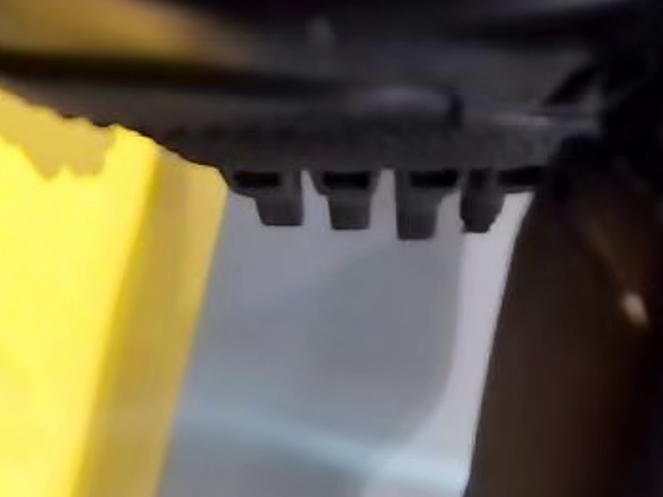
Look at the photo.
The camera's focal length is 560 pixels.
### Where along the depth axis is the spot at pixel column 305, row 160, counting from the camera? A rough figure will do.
0.08 metres.

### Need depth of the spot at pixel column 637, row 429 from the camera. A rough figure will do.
0.05 metres.

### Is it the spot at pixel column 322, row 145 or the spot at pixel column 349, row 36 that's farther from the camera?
The spot at pixel column 322, row 145.

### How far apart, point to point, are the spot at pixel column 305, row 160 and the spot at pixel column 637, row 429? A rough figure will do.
0.05 metres.

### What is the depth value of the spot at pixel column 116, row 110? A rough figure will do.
0.06 metres.

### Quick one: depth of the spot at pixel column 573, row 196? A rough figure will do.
0.06 metres.

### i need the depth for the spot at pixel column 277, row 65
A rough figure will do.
0.05 metres.

